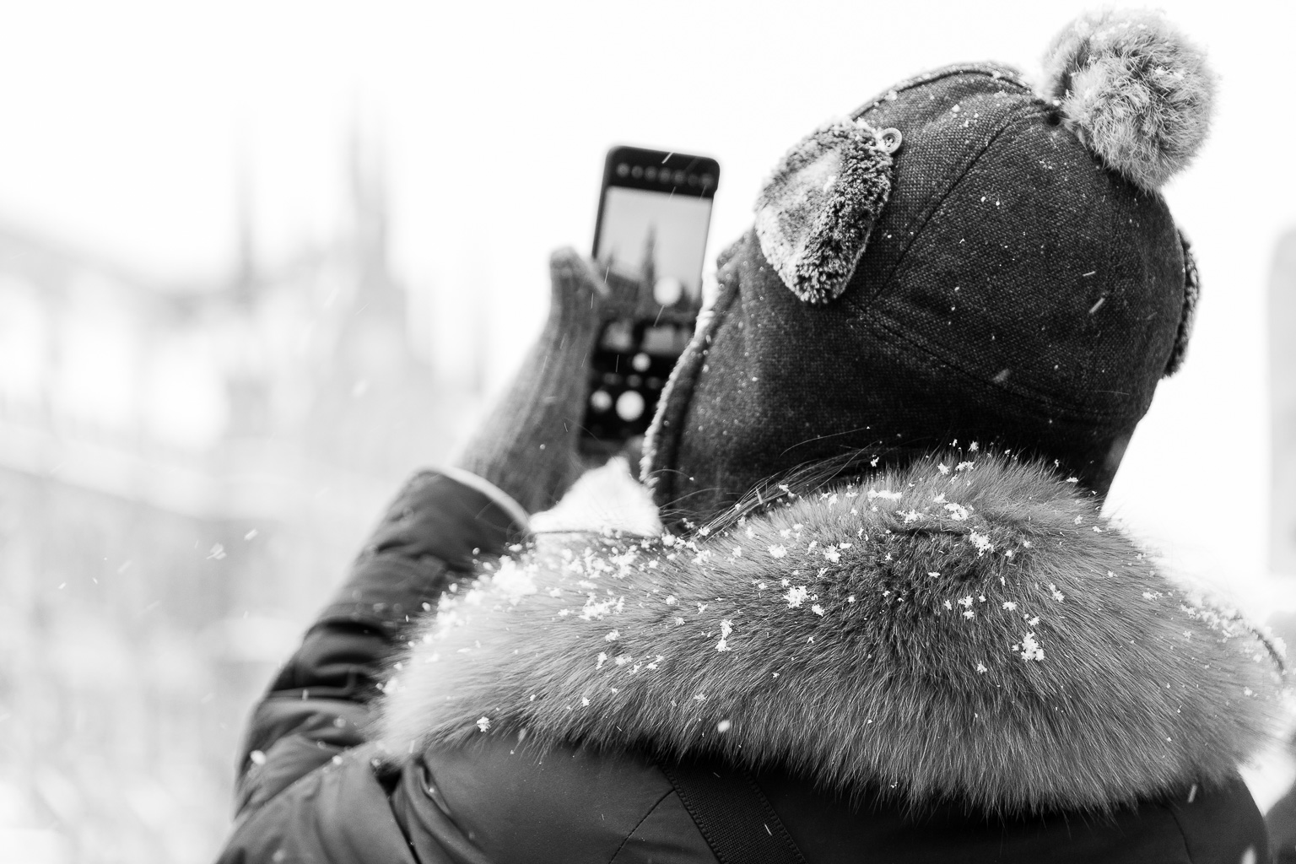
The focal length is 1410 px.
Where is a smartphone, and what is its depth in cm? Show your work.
Location: (650, 278)
Edges: (613, 452), (667, 152)
Span in the image = √((667 − 613)² + (452 − 152)²) = 305 px
Actual span ≈ 16.4 cm
Depth = focal length × actual span / span in the image = 1410 × 16.4 / 305 = 75.8 cm
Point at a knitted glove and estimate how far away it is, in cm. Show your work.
Location: (544, 396)
Edges: (514, 496), (589, 263)
Span in the image = √((589 − 514)² + (496 − 263)²) = 245 px
Actual span ≈ 12.4 cm
Depth = focal length × actual span / span in the image = 1410 × 12.4 / 245 = 71.4 cm
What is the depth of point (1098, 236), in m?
0.518
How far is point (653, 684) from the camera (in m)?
0.471
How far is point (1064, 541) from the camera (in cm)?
48.4
